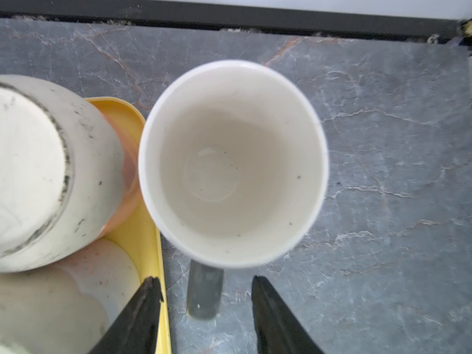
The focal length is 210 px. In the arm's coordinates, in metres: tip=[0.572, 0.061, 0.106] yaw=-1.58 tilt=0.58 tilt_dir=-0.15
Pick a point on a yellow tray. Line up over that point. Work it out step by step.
Yellow tray: pixel (147, 241)
Spot straight below the gripper: (194, 241)
Gap right in the image ≈ -0.040 m
Gap up in the image ≈ 0.002 m
Image right, in the arm's axes = (cos(yaw), sin(yaw)) = (cos(-1.58), sin(-1.58)) = (-0.009, -1.000)
Image up, in the arm's axes = (-sin(yaw), cos(yaw)) = (1.000, -0.009)
Move = gap right × image right + gap up × image up = -0.040 × (-0.009, -1.000) + 0.002 × (1.000, -0.009) = (0.002, 0.040) m
Target = tip + move = (0.572, 0.061) + (0.002, 0.040) = (0.574, 0.101) m
Distance to move = √(0.002² + 0.040²) = 0.040 m
Lined up before the move (within 0.02 m)? 0.040 ≥ 0.02, so no
